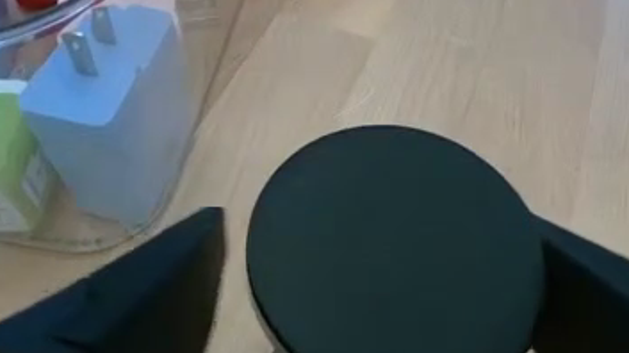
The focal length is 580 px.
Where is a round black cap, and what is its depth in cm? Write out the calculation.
Position in the image: (394, 246)
Edges: (250, 229), (538, 305)
Size in pixels = sqrt((538 - 250)^2 + (305 - 229)^2) = 298 px
Physical size ≈ 4.4 cm
Depth = focal length * physical size / size in pixels = 580 * 4.4 / 298 = 8.6 cm
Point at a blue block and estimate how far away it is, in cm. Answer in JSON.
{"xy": [113, 116], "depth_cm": 15.3}
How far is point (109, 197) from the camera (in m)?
0.18
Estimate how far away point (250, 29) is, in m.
0.26
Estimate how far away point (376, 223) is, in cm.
8.9
